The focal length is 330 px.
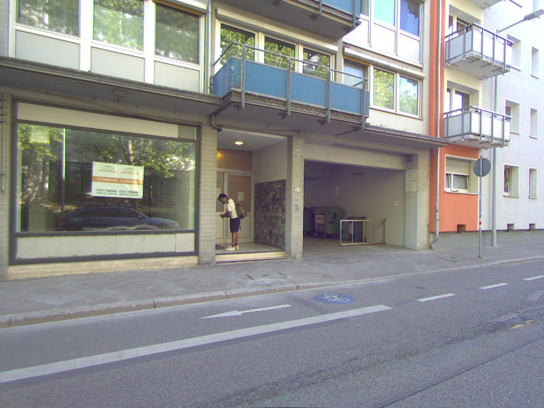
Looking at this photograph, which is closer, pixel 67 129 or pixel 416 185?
pixel 67 129

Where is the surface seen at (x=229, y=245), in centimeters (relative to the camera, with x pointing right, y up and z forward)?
(-117, -113, 942)

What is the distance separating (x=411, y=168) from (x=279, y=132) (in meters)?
5.60

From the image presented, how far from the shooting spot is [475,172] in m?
10.8

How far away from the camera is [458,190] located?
12.7 m

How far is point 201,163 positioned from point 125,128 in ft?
5.82

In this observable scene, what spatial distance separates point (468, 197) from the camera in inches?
513

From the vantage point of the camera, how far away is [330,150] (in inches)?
423

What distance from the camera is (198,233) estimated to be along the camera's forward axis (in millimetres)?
8243

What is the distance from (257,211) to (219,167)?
190 centimetres

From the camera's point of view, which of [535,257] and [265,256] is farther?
[535,257]

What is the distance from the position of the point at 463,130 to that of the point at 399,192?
3.02m

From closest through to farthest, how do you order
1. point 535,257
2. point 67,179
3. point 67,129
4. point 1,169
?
point 1,169, point 67,129, point 535,257, point 67,179

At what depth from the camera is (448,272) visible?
26.8ft

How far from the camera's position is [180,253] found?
8.21m

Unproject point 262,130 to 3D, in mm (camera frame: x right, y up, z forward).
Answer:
(-229, 1928, 9115)

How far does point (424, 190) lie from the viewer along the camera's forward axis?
12046 mm

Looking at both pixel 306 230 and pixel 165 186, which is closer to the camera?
pixel 165 186

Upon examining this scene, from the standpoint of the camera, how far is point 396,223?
12.8 metres

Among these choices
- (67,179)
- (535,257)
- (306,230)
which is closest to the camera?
(535,257)

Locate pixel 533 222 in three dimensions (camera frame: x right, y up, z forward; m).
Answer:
(12.54, -0.88, 15.39)

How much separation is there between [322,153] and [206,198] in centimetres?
415

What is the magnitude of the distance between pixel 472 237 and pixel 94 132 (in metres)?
13.8
